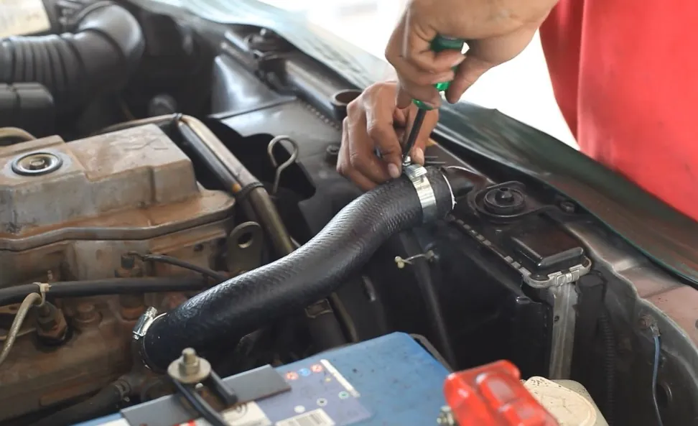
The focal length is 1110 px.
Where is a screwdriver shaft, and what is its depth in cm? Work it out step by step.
Position in the image: (413, 133)
Opposite edges: (402, 161), (423, 109)
Size in pixels = sqrt((423 - 402)**2 + (161 - 109)**2) = 56 px
Real size ~ 5.1 cm
Distance from the camera = focal length * real size / size in pixels = 1110 * 5.1 / 56 = 101.1 cm
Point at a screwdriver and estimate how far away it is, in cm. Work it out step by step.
Position in the image: (439, 87)
Opposite edges: (402, 161), (451, 38)
Size in pixels = sqrt((451 - 402)**2 + (161 - 38)**2) = 132 px
Real size ~ 11.0 cm
Distance from the camera = focal length * real size / size in pixels = 1110 * 11.0 / 132 = 92.5 cm
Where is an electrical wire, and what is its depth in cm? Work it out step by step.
Position in the image: (182, 265)
Opposite edges: (128, 253), (228, 277)
Size in pixels = sqrt((228 - 128)**2 + (277 - 253)**2) = 103 px
Real size ~ 9.1 cm
Distance from the camera = focal length * real size / size in pixels = 1110 * 9.1 / 103 = 98.1 cm
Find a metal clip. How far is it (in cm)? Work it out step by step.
Position in the image: (284, 163)
Opposite edges: (274, 195), (285, 136)
Size in pixels = sqrt((285 - 274)**2 + (195 - 136)**2) = 60 px
Real size ~ 6.0 cm
Distance from the camera = focal length * real size / size in pixels = 1110 * 6.0 / 60 = 111.0 cm
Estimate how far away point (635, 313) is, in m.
0.901
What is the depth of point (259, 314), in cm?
88.5
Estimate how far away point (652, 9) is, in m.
1.044
